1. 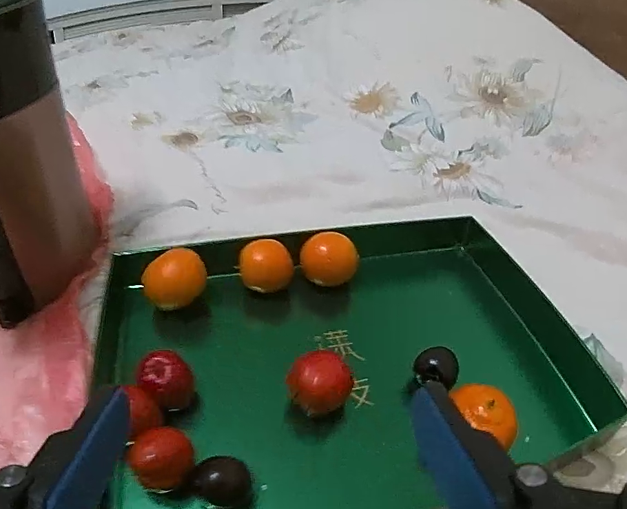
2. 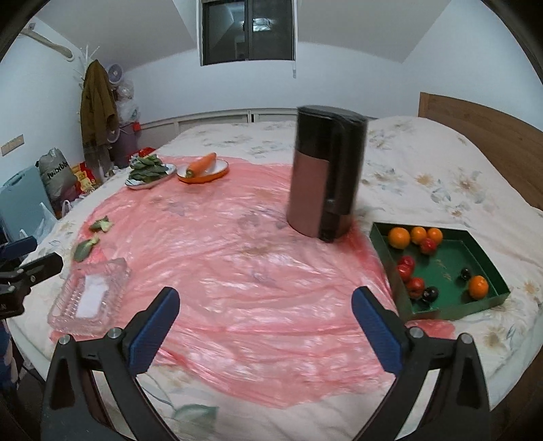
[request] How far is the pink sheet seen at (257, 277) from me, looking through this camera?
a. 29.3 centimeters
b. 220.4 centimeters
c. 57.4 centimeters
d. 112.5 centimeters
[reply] a.
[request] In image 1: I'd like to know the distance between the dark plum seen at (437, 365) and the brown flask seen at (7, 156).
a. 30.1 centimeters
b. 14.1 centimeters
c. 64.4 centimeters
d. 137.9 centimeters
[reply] a.
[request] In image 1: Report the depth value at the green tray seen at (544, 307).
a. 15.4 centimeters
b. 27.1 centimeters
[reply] b.
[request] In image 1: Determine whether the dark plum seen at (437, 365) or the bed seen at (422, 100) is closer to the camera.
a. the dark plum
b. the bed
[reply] a.
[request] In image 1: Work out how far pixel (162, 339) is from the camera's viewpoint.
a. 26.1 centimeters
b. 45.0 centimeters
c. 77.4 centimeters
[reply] a.
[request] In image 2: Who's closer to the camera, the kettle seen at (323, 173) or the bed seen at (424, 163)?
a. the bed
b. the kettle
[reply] b.
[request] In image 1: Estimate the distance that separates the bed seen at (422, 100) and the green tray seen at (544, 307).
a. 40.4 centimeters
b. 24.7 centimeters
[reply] a.
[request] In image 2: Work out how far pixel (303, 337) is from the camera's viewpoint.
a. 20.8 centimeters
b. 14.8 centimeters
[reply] a.
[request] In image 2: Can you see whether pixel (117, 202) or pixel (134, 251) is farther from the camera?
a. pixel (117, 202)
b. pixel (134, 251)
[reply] a.
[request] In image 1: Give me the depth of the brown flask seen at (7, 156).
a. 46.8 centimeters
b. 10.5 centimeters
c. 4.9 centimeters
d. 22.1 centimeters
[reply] d.
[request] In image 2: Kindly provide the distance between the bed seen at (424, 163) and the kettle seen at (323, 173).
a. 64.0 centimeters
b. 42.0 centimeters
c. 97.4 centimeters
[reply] a.
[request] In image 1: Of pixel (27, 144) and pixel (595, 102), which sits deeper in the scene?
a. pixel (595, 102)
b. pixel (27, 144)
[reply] a.
